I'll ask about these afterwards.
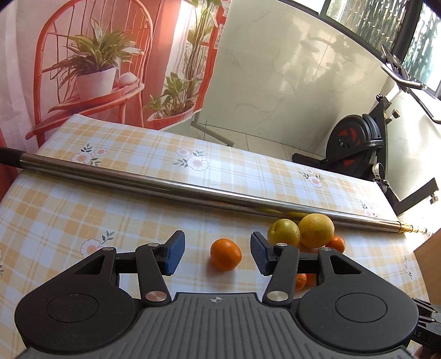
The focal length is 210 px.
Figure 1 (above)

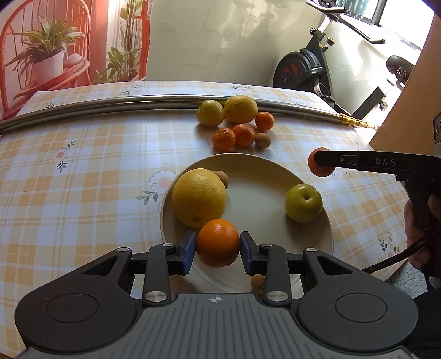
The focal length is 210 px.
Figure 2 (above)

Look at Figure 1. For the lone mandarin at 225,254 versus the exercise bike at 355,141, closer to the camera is the lone mandarin.
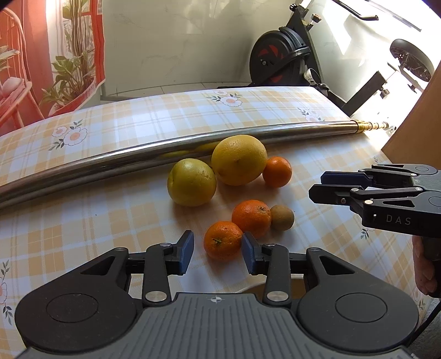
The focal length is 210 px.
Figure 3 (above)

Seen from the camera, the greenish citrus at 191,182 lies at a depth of 7.1 inches.
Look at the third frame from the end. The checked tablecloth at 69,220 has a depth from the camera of 8.7 inches.
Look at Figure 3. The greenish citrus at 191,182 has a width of 1.8 inches.
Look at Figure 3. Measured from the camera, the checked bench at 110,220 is 7.1 inches away.
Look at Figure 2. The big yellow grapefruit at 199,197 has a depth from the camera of 7.0 inches.
